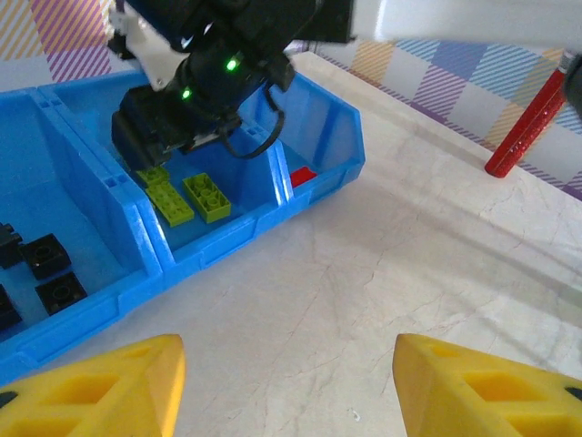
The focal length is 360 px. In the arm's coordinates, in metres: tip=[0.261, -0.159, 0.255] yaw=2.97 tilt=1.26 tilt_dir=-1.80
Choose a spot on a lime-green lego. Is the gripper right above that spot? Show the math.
Lime-green lego: at (213, 205)
Going straight down, the gripper lands: below the picture
Error right in the picture ≈ -0.051 m
Error up in the picture ≈ 0.270 m
Picture right, in the arm's axes = (cos(yaw), sin(yaw)) = (cos(2.97), sin(2.97)) = (-0.985, 0.171)
Picture up, in the arm's axes = (-sin(yaw), cos(yaw)) = (-0.171, -0.985)
Move = error right * picture right + error up * picture up = -0.051 * (-0.985, 0.171) + 0.270 * (-0.171, -0.985) = (0.004, -0.275) m
Target = tip + move = (0.261, -0.159) + (0.004, -0.275) = (0.265, -0.434) m
Distance to move = sqrt(0.004^2 + (-0.275)^2) = 0.275 m
Lined up (within 0.02 m)? 0.275 >= 0.02, so no
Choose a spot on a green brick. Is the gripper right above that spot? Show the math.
Green brick: at (152, 177)
Going straight down, the gripper lands: below the picture
Error right in the picture ≈ -0.133 m
Error up in the picture ≈ 0.316 m
Picture right, in the arm's axes = (cos(yaw), sin(yaw)) = (cos(2.97), sin(2.97)) = (-0.985, 0.171)
Picture up, in the arm's axes = (-sin(yaw), cos(yaw)) = (-0.171, -0.985)
Move = error right * picture right + error up * picture up = -0.133 * (-0.985, 0.171) + 0.316 * (-0.171, -0.985) = (0.077, -0.334) m
Target = tip + move = (0.261, -0.159) + (0.077, -0.334) = (0.338, -0.493) m
Distance to move = sqrt(0.077^2 + (-0.334)^2) = 0.343 m
Lined up (within 0.02 m)? 0.343 >= 0.02, so no
